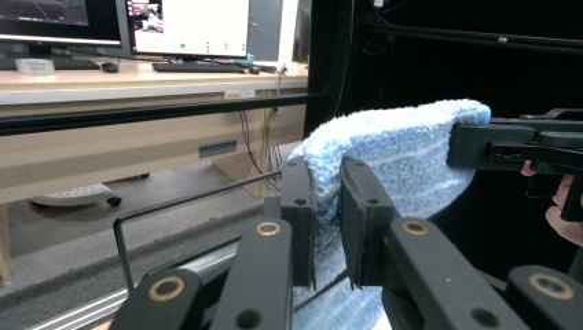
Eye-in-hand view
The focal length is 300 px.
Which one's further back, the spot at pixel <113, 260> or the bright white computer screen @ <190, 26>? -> Probably the bright white computer screen @ <190, 26>.
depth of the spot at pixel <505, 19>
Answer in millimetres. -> About 985 mm.
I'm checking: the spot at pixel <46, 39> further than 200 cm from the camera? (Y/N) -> N.
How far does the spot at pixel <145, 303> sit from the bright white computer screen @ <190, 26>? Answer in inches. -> Approximately 66.3 in.
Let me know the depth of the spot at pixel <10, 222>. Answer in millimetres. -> About 1418 mm from the camera.
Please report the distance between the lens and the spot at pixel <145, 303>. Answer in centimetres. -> That's 5.4 cm.
